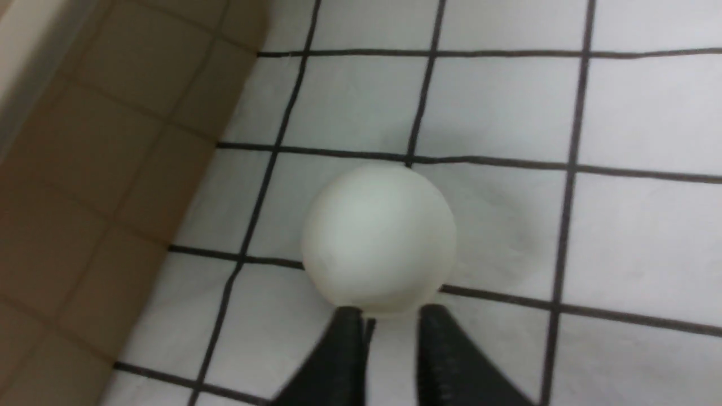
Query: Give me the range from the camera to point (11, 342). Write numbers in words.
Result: twelve centimetres
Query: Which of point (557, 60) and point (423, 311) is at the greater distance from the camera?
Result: point (557, 60)
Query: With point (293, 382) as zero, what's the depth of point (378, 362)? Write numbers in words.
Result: five centimetres
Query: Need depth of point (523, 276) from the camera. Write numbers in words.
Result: thirteen centimetres
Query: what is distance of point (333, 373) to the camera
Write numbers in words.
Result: nine centimetres
